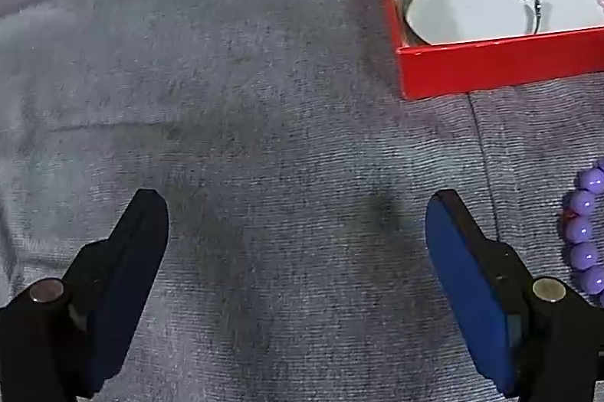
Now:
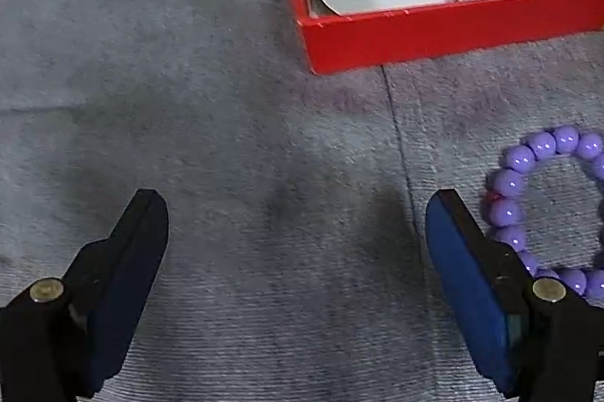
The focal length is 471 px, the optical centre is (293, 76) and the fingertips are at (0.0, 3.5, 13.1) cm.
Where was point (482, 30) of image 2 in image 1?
[559, 61]
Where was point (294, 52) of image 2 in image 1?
[385, 78]
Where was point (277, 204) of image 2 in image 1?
[372, 220]
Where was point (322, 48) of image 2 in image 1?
[414, 75]
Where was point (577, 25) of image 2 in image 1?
out of view
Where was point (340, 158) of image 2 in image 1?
[431, 178]
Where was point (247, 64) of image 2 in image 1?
[342, 89]
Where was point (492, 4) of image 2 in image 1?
[568, 37]
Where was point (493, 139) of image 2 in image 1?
[569, 163]
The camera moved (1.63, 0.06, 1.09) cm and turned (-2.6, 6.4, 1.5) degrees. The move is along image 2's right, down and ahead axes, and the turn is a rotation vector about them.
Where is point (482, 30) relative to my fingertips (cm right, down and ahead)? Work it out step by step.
Same point in image 1: (559, 61)
Lens distortion: too large to triangulate
Depth ≈ 15.9 cm
Right of the camera ≈ 6.8 cm
Down from the camera ≈ -1.6 cm
From the fingertips = (right, down, depth) − fingertips = (6.8, -1.6, 15.9) − (0.0, 3.5, 13.1) = (6.8, -5.1, 2.8) cm
Between the fingers? no
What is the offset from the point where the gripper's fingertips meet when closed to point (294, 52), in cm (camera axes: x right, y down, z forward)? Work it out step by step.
Same point in image 1: (385, 78)
Lens distortion: small
Corrected for the turn = (385, 78) rotated by (2.6, -6.4, -1.5) degrees = (331, 55)
Parallax in x = 331 − 294 = 37 px
Pixels from centre = 331 − 293 = 38 px
Depth = (focal length × move right − pixels from centre × move ahead) / parallax = (471 × 1.63 − 38 × 1.09) / 37 = (767.73 − 41.42) / 37 = 726.31 / 37 = 19.6 cm
Right of the camera = (x − centre x) × depth / focal length = (294 − 293) × 19.6 / 471 = 0.0 cm
Down from the camera = (y − centre y) × depth / focal length = (52 − 76) × 19.6 / 471 = -1.0 cm
From the fingertips = (right, down, depth) − fingertips = (0.0, -1.0, 19.6) − (0.0, 3.5, 13.1) = (0.0, -4.5, 6.5) cm
Between the fingers? no
